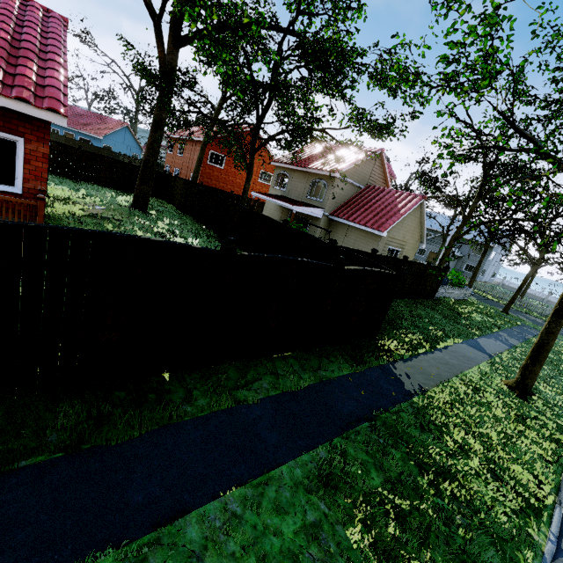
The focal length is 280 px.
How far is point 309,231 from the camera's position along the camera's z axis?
23641 millimetres

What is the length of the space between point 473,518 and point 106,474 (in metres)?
5.30

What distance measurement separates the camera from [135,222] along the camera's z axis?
1416cm

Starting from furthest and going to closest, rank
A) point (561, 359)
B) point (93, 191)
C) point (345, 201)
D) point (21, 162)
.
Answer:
point (345, 201) → point (93, 191) → point (561, 359) → point (21, 162)

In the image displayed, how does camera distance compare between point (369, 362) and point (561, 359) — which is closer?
point (369, 362)

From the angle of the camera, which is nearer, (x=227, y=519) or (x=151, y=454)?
(x=227, y=519)

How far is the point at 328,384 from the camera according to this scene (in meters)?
6.36

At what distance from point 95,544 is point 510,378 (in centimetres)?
1266

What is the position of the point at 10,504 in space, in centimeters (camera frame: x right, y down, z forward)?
(-267, 220, 278)

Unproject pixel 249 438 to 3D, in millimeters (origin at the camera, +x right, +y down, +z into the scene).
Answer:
(-496, 2427, 4352)

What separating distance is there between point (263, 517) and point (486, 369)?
34.5ft

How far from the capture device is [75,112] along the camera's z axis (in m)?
44.0

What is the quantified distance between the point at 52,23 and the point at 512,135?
51.4ft

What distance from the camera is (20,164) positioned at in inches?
288

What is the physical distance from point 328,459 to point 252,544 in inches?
64.1

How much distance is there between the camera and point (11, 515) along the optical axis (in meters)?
2.70

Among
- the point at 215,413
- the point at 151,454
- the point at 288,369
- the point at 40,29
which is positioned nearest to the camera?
the point at 151,454

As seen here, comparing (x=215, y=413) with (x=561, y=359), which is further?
(x=561, y=359)

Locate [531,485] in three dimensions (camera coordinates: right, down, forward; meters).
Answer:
(4.86, 3.95, 5.46)

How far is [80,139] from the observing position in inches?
1650

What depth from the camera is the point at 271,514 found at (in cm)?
345

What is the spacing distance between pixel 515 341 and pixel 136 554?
19603mm

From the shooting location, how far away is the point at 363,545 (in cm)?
345
